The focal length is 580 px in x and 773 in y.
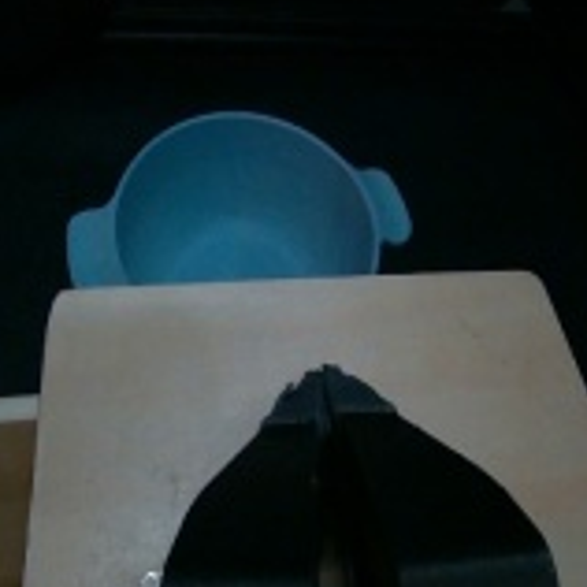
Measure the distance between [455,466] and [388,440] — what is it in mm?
14

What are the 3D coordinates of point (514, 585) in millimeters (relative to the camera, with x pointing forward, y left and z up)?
(70, -27, -27)

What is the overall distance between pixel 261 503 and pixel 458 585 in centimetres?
3.0

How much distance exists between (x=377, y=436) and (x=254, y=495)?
27mm

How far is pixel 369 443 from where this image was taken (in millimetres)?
102

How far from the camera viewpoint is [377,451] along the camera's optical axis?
0.099 metres

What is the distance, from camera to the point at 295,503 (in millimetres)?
86

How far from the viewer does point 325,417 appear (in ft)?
0.391

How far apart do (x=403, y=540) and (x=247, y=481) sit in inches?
1.05

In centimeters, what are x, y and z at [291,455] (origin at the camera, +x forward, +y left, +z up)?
(10.0, 0.0, -2.1)

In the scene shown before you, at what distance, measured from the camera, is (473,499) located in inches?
3.27

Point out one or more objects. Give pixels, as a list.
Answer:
- pale wooden box (154, 421)

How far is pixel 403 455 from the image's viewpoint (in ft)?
0.317

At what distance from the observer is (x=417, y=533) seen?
77 mm

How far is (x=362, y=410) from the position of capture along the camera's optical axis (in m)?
0.115
